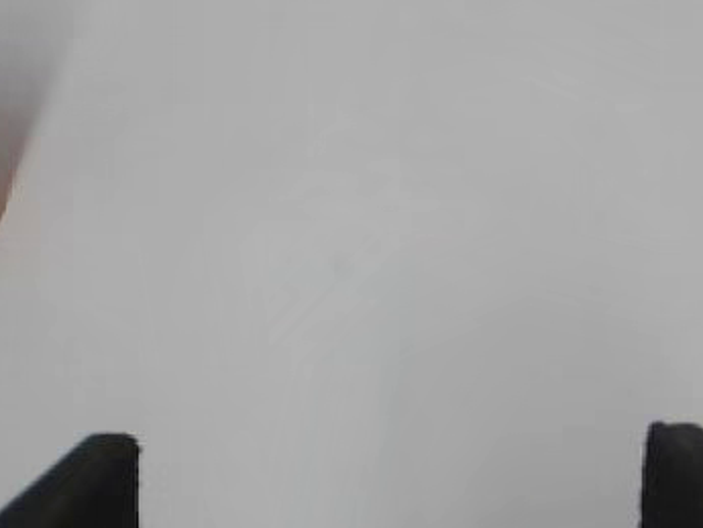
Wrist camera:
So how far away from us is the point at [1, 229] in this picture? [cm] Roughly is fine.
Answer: 46
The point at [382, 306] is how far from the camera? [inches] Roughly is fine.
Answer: 17
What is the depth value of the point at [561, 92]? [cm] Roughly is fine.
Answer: 50
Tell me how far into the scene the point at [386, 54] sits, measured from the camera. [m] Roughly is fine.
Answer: 0.52
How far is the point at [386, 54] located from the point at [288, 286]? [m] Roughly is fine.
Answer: 0.15
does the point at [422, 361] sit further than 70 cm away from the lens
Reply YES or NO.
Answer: NO.
